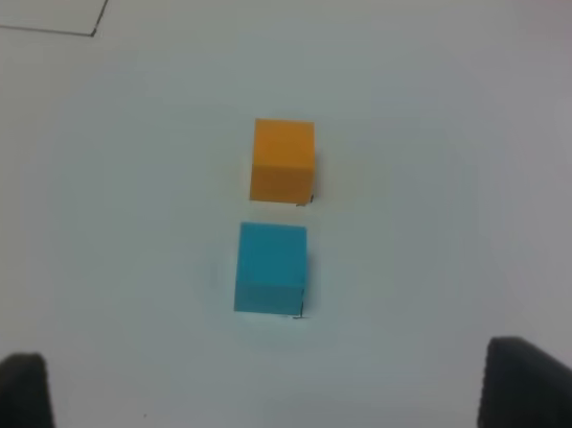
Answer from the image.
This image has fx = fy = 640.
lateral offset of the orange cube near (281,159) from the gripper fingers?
0.03 m to the right.
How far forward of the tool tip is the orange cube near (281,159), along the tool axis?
0.29 m.
